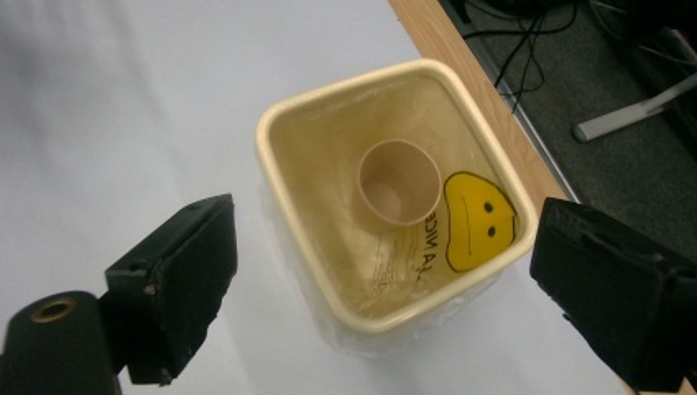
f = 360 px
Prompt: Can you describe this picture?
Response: A robot gripper's dark fingers are held above a cream square container with a round beige cup-like object inside and a yellow cartoon face showing on one side.

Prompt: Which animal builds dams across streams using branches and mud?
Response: Beavers build dams out of branches and mud.

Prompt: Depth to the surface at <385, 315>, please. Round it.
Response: It's roughly 20 centimeters from the lens.

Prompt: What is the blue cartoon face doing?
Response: The cartoon face is yellow, not blue.

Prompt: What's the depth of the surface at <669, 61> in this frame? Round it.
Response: Roughly 150 centimeters.

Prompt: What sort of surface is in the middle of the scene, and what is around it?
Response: It is a pale tabletop with a wood-coloured edge, with dark carpet and some cables beyond it.

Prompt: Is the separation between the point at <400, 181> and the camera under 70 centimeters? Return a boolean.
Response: true

